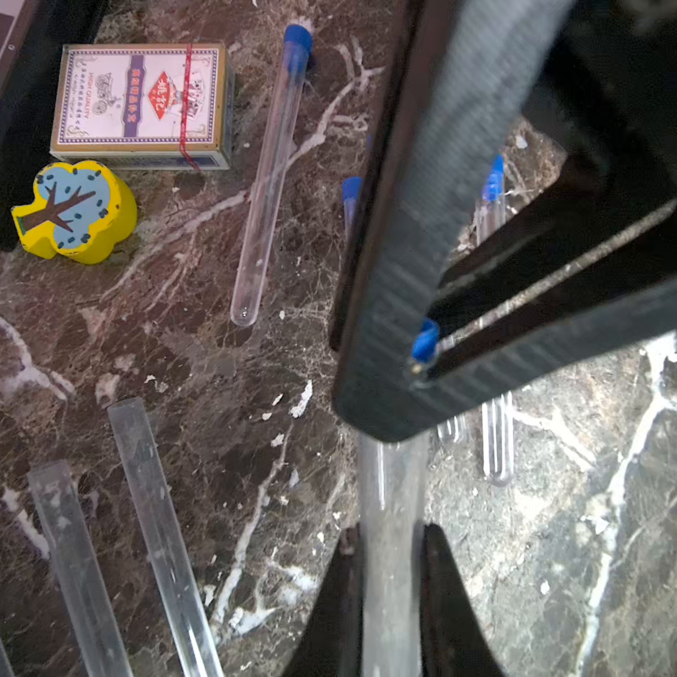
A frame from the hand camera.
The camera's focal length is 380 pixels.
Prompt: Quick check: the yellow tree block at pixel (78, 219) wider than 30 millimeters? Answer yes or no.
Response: Yes

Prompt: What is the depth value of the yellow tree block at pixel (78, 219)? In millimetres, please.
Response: 196 millimeters

